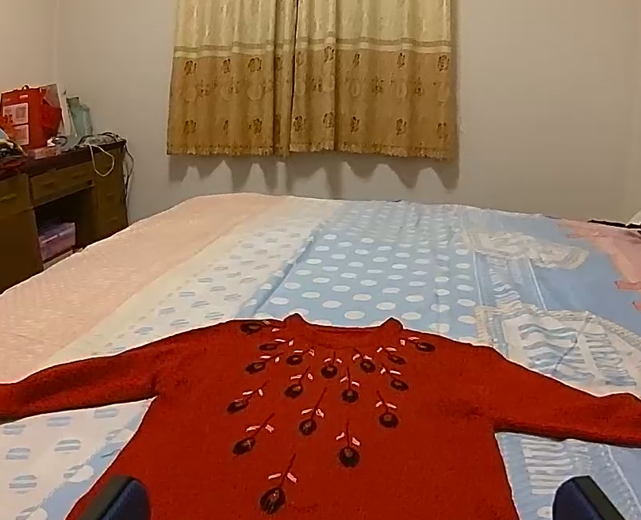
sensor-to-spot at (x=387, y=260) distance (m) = 1.035
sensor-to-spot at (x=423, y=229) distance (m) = 1.291
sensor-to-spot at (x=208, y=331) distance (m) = 0.685
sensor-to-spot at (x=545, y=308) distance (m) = 0.786
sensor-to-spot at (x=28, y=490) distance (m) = 0.356
